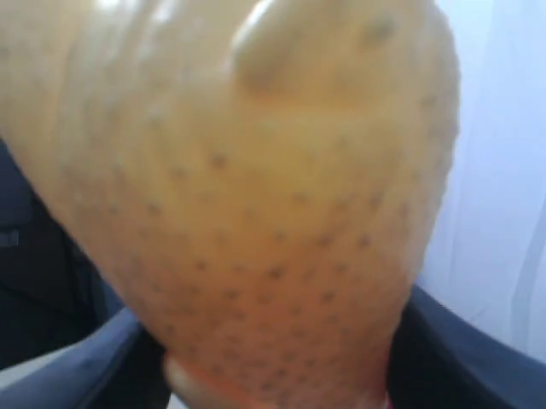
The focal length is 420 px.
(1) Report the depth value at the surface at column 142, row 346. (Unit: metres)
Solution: Its depth is about 0.089 metres.
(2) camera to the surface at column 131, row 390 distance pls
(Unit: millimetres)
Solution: I'd estimate 83 millimetres.
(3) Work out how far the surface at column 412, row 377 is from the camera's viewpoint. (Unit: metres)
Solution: The depth is 0.091 metres.
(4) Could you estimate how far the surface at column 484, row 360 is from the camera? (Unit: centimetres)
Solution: Roughly 7.1 centimetres from the viewpoint.
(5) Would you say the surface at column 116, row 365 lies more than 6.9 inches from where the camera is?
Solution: no
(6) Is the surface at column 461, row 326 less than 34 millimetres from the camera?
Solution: no
